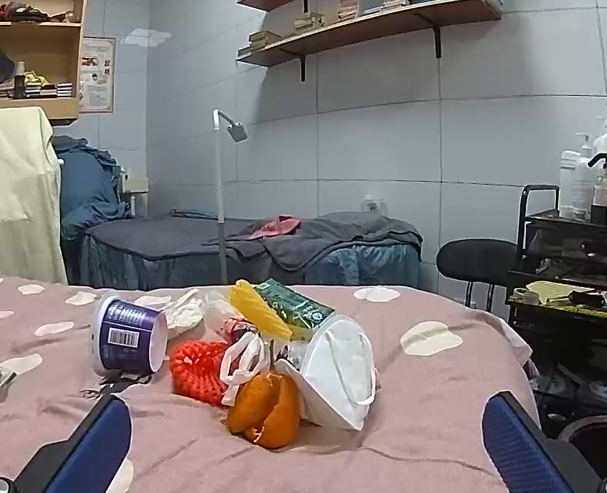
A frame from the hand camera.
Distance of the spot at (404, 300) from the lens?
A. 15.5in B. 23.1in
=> B.
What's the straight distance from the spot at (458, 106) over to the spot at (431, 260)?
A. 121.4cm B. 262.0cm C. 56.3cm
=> C.
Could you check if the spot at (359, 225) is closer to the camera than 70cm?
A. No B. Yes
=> A.
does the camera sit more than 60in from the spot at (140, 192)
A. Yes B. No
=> A.
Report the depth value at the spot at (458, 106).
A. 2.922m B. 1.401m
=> B.
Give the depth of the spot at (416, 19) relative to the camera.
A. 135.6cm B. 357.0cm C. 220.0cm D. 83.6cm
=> A.
